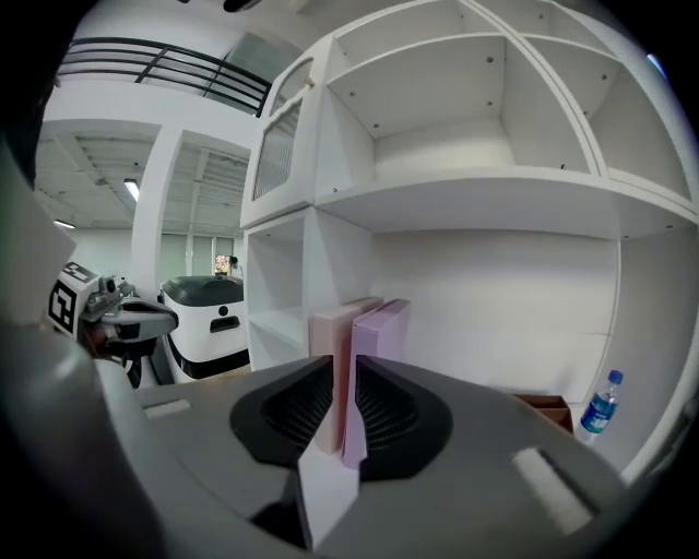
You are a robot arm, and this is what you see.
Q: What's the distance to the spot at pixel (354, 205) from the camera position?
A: 0.256m
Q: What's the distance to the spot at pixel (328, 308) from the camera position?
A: 0.315m
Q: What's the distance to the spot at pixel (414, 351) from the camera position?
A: 0.450m
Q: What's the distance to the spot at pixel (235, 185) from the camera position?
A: 2.202m
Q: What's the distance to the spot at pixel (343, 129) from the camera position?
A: 0.319m
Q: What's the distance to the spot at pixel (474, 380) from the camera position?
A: 0.341m
